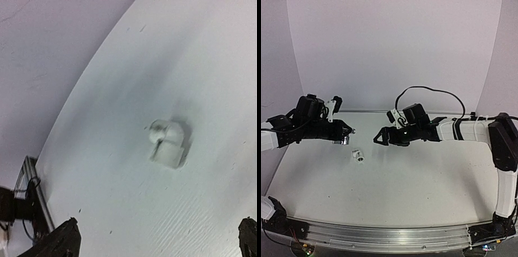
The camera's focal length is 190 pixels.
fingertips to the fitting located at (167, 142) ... 14.8 cm.
